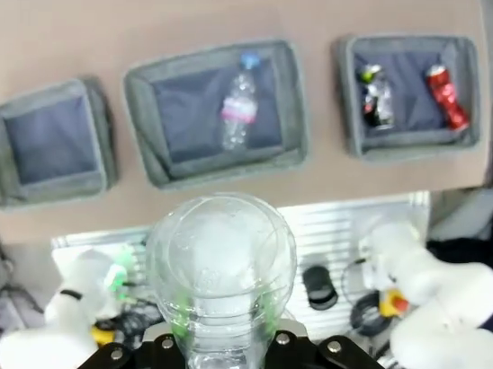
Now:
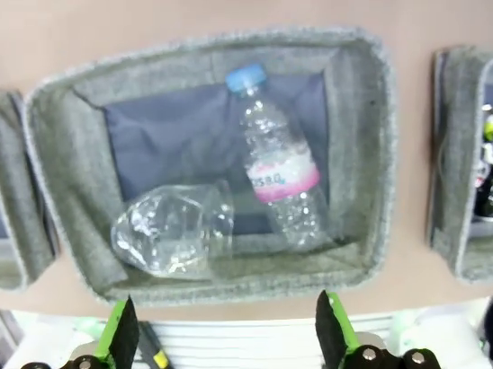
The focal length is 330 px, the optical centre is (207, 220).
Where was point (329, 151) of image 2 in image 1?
[277, 101]
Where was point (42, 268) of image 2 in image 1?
[112, 183]
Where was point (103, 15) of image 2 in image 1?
[151, 34]
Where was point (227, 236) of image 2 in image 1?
[225, 150]
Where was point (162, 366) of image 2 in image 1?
hidden
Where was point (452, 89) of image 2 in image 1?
[339, 59]
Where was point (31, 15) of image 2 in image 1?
[104, 32]
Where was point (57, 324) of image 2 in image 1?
[97, 259]
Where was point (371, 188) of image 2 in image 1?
[300, 115]
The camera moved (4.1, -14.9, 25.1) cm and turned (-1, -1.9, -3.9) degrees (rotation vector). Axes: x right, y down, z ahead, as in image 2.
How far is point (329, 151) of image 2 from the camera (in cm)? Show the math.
Match in image 1: (277, 101)
Lens distortion: too large to triangulate
Depth by eye ≈ 29.1 cm
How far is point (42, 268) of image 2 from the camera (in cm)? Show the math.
Match in image 1: (112, 183)
Lens distortion: too large to triangulate
Depth by eye ≈ 35.3 cm
